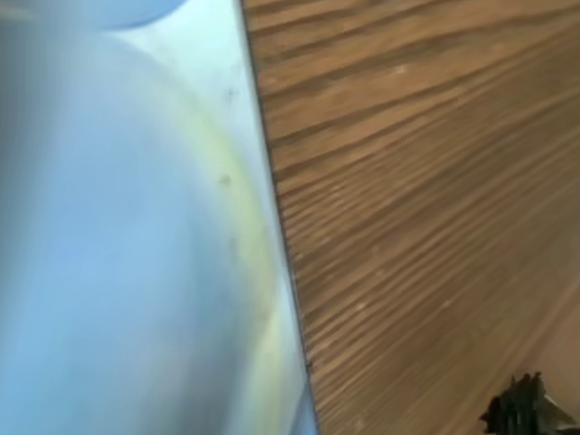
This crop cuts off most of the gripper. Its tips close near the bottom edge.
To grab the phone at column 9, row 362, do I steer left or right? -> Hmm, left.
